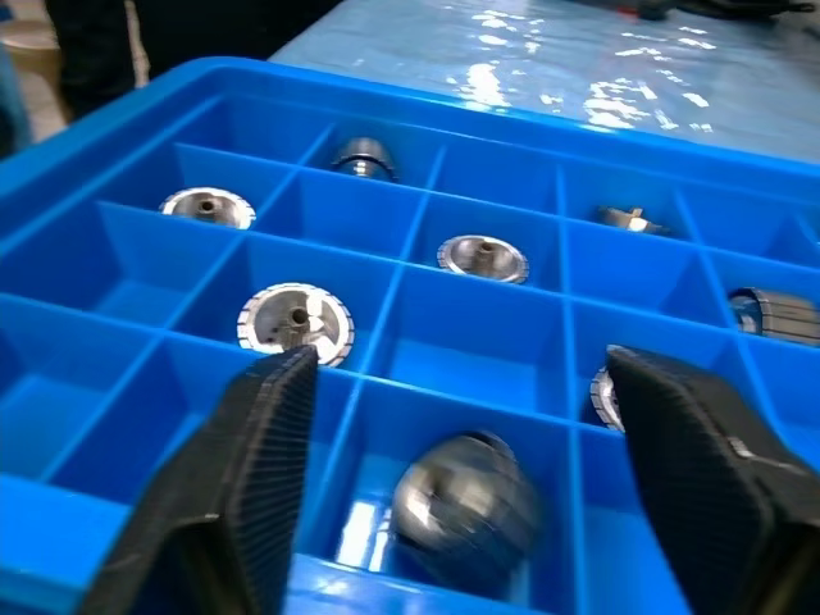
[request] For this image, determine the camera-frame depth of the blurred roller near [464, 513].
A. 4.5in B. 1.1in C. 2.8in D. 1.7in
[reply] A
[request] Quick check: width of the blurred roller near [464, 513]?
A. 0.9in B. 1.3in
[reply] B
